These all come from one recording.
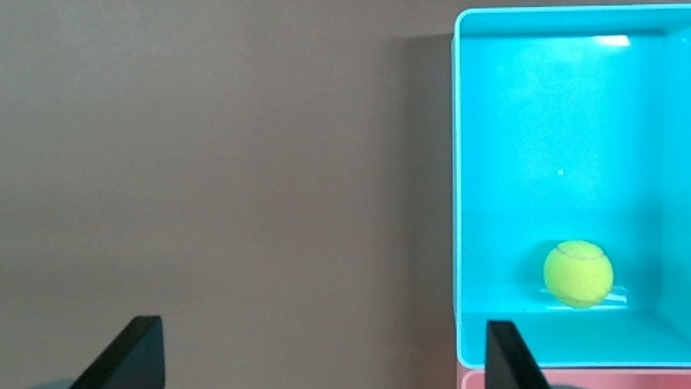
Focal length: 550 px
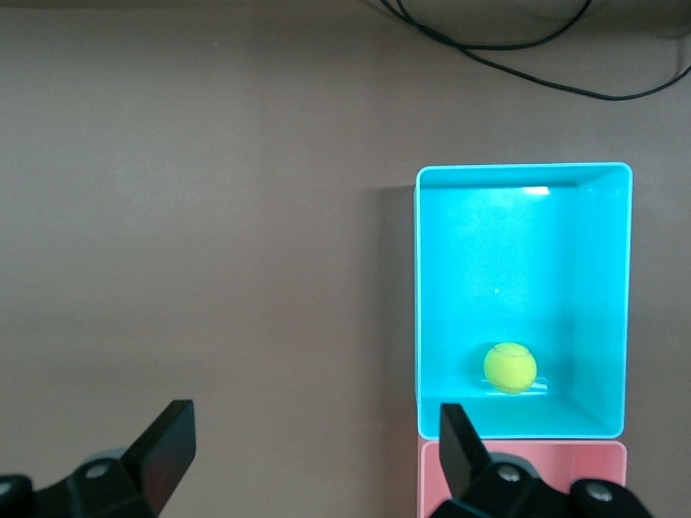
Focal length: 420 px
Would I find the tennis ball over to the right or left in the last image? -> right
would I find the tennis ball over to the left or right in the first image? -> right
